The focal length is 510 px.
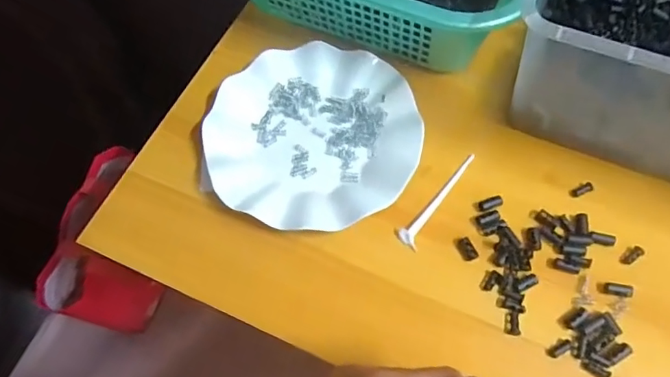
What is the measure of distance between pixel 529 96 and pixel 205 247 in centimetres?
29.6

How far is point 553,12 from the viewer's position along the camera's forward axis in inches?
19.10

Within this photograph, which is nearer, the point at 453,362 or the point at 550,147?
the point at 453,362

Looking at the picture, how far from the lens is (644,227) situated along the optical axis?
0.409 meters

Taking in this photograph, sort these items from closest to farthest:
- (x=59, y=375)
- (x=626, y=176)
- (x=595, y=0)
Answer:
(x=626, y=176)
(x=595, y=0)
(x=59, y=375)

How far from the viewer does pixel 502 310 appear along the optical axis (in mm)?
386

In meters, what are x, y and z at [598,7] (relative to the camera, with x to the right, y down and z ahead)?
(0.249, -0.171, 0.478)

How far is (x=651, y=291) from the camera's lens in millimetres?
391

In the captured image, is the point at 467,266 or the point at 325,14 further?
the point at 325,14

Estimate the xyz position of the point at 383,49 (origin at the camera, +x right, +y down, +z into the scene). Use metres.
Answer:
(0.046, -0.133, 0.481)

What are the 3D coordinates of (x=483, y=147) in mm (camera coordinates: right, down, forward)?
(131, -37, 450)

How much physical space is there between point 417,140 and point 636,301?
0.680 feet

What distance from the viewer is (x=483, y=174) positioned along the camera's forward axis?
43.6cm

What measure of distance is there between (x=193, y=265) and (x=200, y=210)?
4.7 cm

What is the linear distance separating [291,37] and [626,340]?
0.414 meters

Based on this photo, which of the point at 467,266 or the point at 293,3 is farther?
the point at 293,3

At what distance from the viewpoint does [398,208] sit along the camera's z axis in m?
0.420

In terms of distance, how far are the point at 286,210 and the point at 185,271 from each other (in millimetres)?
102

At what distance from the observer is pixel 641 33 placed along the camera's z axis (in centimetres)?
47.4

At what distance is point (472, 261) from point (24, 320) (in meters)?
0.747

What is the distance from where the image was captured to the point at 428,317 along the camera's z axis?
0.393 meters

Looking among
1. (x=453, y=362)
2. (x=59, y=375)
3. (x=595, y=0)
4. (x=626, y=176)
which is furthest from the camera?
(x=59, y=375)

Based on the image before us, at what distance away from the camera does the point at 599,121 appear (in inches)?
17.77
